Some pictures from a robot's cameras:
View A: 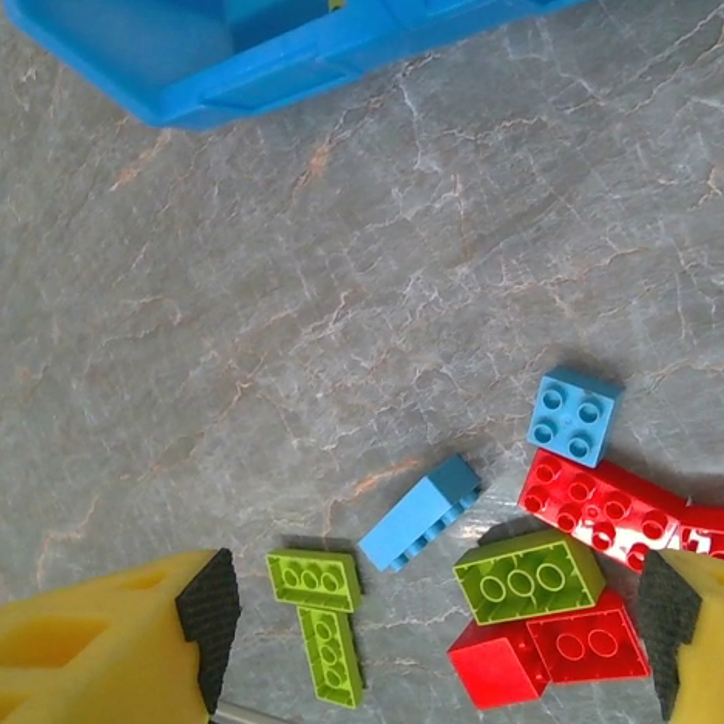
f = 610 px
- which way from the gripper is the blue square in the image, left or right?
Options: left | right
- right
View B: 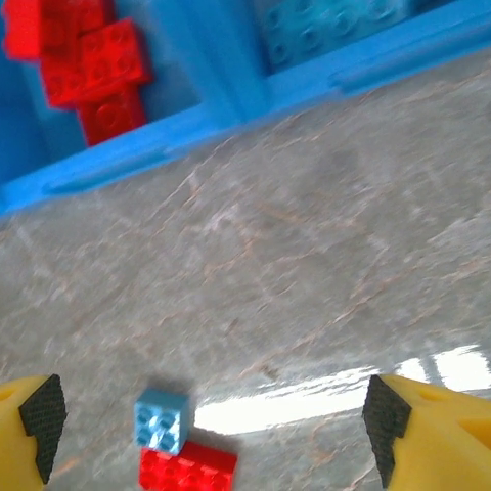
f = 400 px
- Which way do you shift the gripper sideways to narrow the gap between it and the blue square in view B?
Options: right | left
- left
